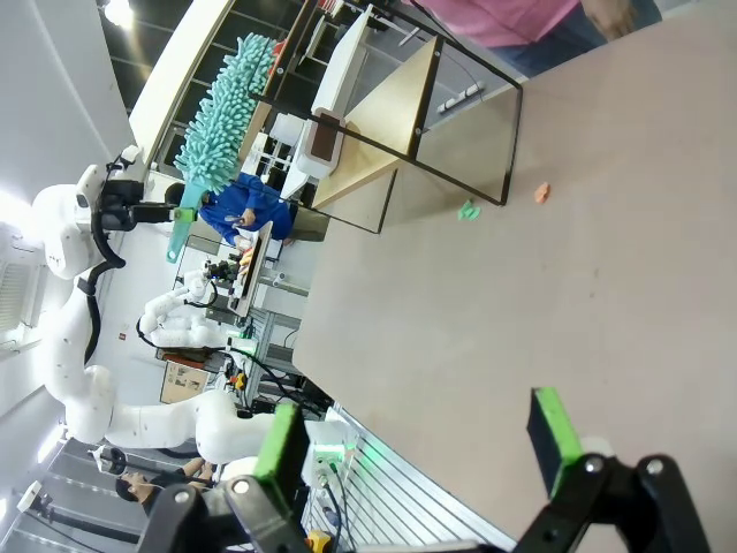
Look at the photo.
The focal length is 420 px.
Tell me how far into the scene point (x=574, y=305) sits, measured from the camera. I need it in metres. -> 0.388 metres
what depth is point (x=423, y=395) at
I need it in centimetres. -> 58.6 centimetres
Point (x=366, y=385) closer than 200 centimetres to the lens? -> yep
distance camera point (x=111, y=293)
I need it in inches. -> 163.9 inches
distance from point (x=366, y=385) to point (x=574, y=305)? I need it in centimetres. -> 44.5 centimetres
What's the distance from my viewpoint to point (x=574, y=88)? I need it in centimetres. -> 44.9 centimetres
